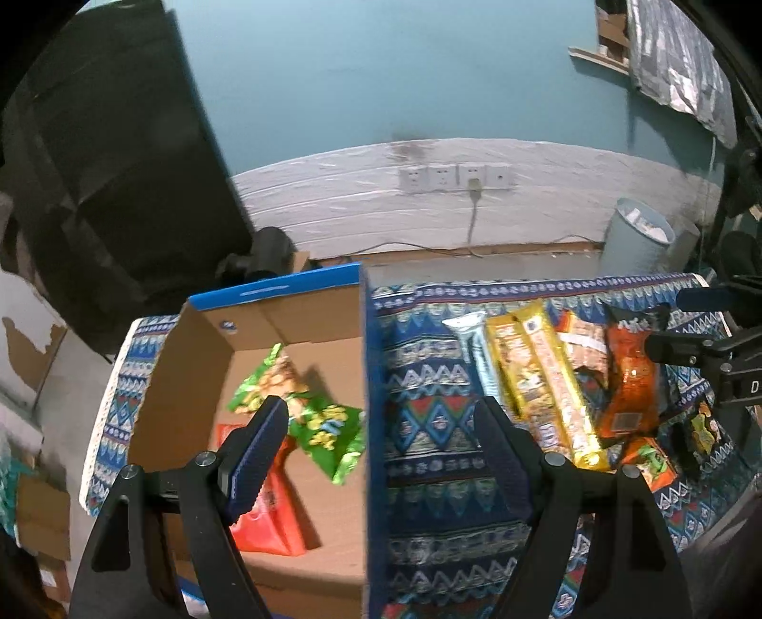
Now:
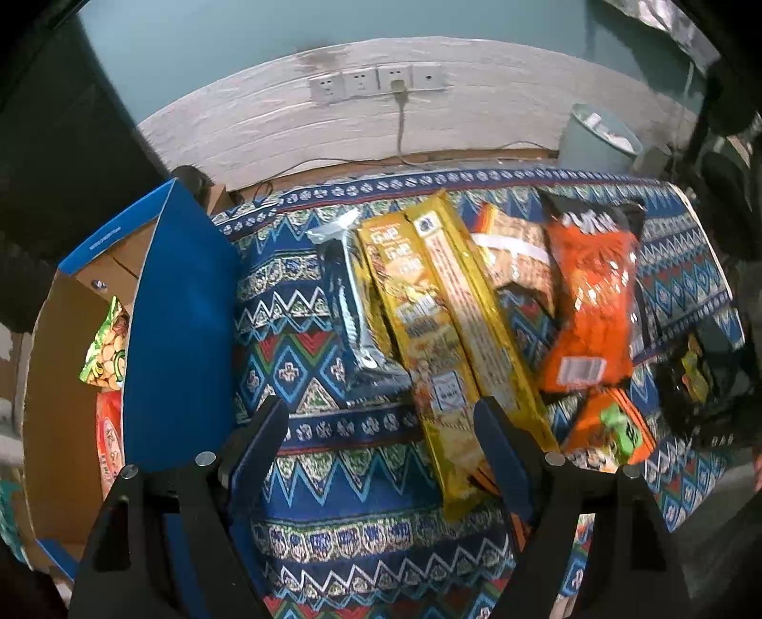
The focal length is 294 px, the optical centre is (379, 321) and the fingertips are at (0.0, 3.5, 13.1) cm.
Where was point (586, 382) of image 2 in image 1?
[628, 430]
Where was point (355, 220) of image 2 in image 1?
[483, 318]
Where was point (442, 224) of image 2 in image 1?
[542, 326]
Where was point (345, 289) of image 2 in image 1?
[485, 368]
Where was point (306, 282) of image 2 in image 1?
[448, 359]
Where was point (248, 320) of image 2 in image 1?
[397, 383]
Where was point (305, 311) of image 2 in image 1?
[449, 380]
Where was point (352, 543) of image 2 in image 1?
[477, 545]
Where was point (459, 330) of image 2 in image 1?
[554, 397]
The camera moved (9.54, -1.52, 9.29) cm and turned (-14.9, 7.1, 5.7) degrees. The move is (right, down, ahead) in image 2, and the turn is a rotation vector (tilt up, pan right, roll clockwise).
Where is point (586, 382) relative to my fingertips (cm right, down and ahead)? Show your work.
Same point in image 1: (628, 430)
Lens distortion: too large to triangulate
Depth ≈ 16.5 cm
Right of the camera ≈ 14.5 cm
Down from the camera ≈ 4.3 cm
Offset = (right, down, depth) - fingertips = (14.5, 4.3, 16.5) - (0.0, 3.5, 13.1) = (14.5, 0.8, 3.4) cm
Is that point where the fingertips would close? no
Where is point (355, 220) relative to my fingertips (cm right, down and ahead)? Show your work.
Same point in image 1: (483, 318)
Lens distortion: too large to triangulate
Depth ≈ 23.1 cm
Right of the camera ≈ -2.0 cm
Down from the camera ≈ -8.2 cm
Offset = (right, down, depth) - fingertips = (-2.0, -8.2, 23.1) - (0.0, 3.5, 13.1) = (-2.0, -11.7, 10.0) cm
Is that point where the fingertips would close? no
